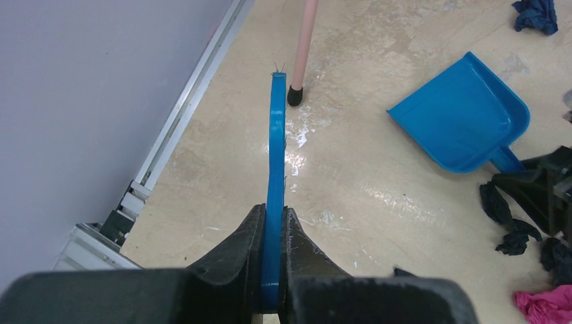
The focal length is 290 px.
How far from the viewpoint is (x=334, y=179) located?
0.370 metres

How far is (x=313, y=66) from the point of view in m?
0.392

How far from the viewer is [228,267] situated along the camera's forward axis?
7.5 cm

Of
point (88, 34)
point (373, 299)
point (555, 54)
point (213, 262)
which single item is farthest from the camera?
point (555, 54)

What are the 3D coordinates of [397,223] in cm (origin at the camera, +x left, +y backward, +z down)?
(-13.1, -35.4, 7.3)

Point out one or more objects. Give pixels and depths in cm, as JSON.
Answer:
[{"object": "narrow blue plastic brush", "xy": [275, 148], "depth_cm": 14.8}]

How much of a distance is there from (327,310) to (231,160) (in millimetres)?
371

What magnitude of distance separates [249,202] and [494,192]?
294 mm

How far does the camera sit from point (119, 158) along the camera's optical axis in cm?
39.8

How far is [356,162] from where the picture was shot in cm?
37.0

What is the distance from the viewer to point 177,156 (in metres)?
0.403

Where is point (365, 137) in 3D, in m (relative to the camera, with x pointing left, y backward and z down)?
(-0.096, -0.371, -0.035)

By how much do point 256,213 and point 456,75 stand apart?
0.342 metres

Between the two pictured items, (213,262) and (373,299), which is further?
(213,262)

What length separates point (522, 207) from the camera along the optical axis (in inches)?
11.99

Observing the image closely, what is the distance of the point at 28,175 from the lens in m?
0.293

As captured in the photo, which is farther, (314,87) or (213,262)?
(314,87)

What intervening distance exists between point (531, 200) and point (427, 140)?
0.118 m
